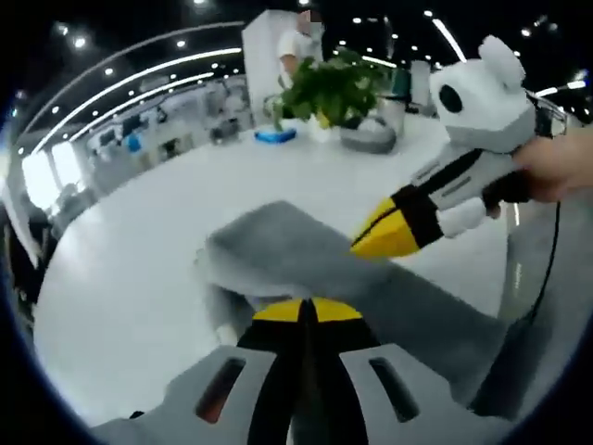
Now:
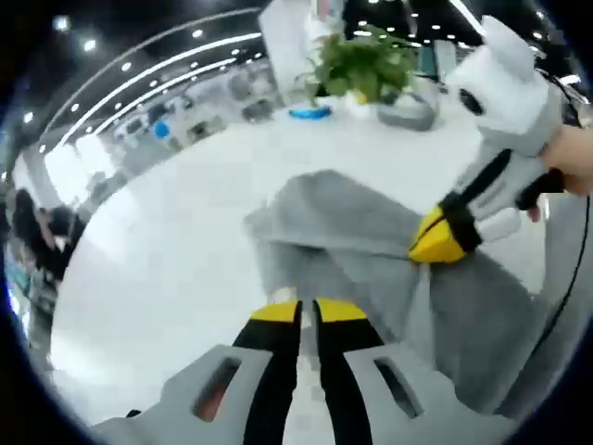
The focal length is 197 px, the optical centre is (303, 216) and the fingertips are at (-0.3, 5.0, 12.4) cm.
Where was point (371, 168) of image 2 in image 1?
[323, 196]
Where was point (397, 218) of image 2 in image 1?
[338, 249]
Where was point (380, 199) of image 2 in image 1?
[325, 233]
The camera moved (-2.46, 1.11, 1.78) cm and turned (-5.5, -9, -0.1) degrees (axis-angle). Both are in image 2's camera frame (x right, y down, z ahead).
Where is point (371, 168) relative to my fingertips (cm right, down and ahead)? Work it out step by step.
Match in image 1: (323, 196)
Lens distortion: too large to triangulate
Depth ≈ 31.9 cm
Right of the camera ≈ 11.6 cm
Down from the camera ≈ -8.3 cm
From the fingertips = (right, down, depth) - fingertips = (11.6, -8.3, 31.9) - (-0.3, 5.0, 12.4) = (11.9, -13.3, 19.5) cm
Would the fingertips close on that exact spot? no
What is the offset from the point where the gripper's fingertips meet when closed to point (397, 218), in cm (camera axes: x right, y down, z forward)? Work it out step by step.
Match in image 1: (338, 249)
Lens distortion: too large to triangulate
Depth ≈ 20.1 cm
Right of the camera ≈ 10.5 cm
Down from the camera ≈ 0.2 cm
From the fingertips = (right, down, depth) - fingertips = (10.5, 0.2, 20.1) - (-0.3, 5.0, 12.4) = (10.8, -4.8, 7.7) cm
Would the fingertips close on that exact spot? no
